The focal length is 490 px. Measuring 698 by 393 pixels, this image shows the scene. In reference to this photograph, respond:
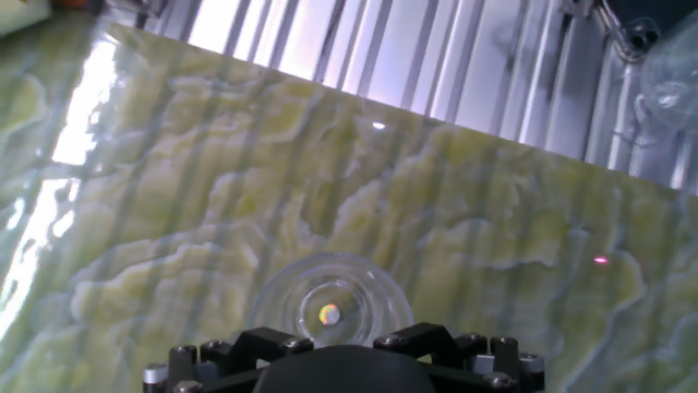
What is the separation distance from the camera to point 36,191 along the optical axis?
1.313 ft

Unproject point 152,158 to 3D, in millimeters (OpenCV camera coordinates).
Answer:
(-165, -27, 408)

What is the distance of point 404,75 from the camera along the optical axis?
43.1cm

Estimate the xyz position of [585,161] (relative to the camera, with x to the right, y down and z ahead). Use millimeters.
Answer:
(200, -27, 426)

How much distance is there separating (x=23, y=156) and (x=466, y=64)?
14.95 inches

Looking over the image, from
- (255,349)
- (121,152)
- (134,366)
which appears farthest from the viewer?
(121,152)

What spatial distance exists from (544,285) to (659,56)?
0.192 metres

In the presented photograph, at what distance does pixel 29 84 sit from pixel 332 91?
0.825 feet

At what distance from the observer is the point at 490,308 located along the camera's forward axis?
400 mm

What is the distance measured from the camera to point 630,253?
412mm

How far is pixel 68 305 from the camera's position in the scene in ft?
1.275

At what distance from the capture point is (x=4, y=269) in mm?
391

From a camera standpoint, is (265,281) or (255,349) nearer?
(255,349)

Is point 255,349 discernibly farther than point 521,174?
No

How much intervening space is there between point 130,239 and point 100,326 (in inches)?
2.77

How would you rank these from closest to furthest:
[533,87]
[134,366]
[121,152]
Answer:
[134,366], [121,152], [533,87]

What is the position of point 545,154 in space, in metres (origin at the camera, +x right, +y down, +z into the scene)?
(0.166, -0.032, 0.424)

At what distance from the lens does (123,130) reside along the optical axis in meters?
0.410

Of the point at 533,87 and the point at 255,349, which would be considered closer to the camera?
the point at 255,349

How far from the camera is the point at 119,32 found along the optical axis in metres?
0.422

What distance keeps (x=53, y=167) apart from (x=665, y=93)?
1.563ft

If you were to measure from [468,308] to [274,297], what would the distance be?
0.156m

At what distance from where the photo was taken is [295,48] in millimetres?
430
